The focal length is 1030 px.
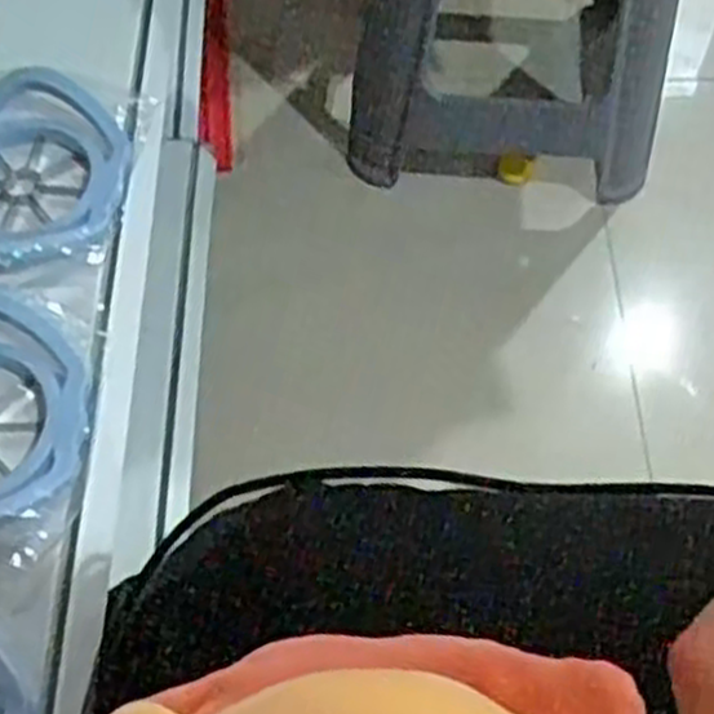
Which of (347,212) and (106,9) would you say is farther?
(347,212)

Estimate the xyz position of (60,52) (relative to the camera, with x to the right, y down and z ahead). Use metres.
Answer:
(-0.241, -0.247, 0.846)

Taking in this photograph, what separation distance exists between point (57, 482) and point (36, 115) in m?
0.297

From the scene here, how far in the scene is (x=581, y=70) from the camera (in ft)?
5.240

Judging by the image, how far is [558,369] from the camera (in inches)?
48.41

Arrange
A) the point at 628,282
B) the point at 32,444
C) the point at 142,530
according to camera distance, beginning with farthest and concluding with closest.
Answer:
the point at 628,282, the point at 142,530, the point at 32,444

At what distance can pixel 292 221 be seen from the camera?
131.8 centimetres

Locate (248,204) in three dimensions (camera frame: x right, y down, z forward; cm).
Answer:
(-13.7, -19.1, 130.4)

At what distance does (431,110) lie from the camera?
1.369 meters

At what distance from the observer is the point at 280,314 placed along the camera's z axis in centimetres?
131.6

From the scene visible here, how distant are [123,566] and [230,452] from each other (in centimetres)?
36.5

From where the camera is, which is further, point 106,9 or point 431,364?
point 431,364

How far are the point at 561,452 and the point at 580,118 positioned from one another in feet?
1.479

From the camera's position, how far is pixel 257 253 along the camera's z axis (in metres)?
1.293

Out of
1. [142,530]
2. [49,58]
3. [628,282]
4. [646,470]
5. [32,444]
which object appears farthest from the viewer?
[628,282]

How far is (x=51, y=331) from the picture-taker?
2.078 ft

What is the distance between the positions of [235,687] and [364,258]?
3.510ft

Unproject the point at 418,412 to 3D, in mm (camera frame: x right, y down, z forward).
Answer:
(83, 75, 1379)

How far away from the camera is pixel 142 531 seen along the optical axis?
3.286 ft

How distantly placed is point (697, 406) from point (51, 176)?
724 millimetres

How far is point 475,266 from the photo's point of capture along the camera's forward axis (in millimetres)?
1314

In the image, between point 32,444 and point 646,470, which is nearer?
point 32,444

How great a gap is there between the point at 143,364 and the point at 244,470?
0.317 metres
